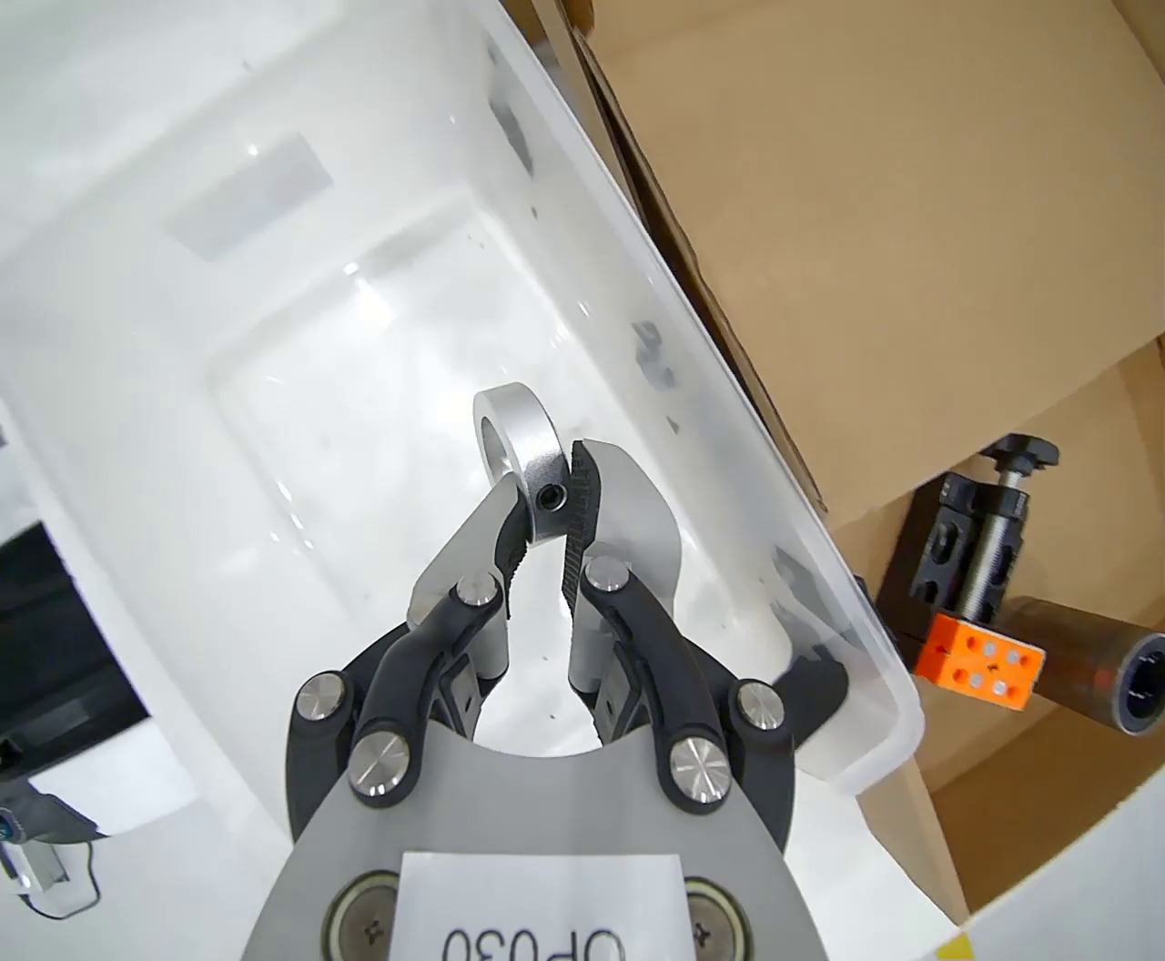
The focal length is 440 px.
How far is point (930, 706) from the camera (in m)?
0.235
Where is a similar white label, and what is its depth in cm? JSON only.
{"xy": [539, 909], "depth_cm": 4.8}
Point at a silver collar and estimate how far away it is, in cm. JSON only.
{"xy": [520, 437], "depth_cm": 11.4}
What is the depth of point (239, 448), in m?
0.218
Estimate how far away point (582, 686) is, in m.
0.094
